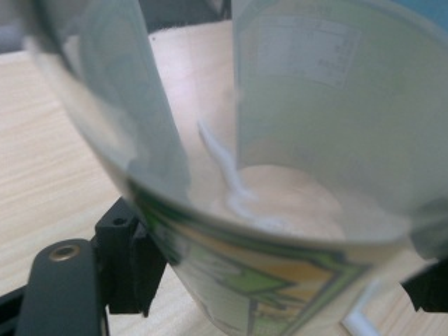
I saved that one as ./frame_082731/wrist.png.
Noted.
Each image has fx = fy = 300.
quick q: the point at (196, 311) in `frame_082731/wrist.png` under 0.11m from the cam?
no
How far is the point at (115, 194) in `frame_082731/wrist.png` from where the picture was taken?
0.212m
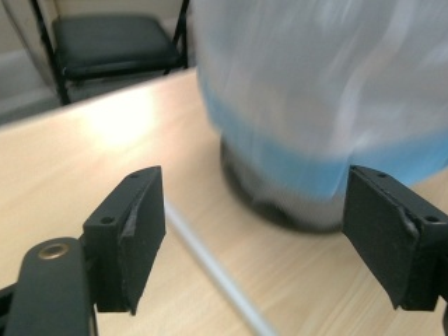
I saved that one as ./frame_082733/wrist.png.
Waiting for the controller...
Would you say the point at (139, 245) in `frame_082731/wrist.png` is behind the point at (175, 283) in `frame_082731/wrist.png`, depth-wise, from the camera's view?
no
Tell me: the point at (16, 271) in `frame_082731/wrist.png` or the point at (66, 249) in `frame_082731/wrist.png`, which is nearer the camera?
the point at (66, 249) in `frame_082731/wrist.png`
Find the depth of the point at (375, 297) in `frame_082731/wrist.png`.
0.174m
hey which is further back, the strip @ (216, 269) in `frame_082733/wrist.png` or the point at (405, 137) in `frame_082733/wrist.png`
the strip @ (216, 269) in `frame_082733/wrist.png`
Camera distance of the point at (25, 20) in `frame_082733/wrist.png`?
1.167m
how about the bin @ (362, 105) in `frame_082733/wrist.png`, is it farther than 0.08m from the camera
yes
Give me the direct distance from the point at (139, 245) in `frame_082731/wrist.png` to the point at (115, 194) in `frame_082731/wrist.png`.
0.148m
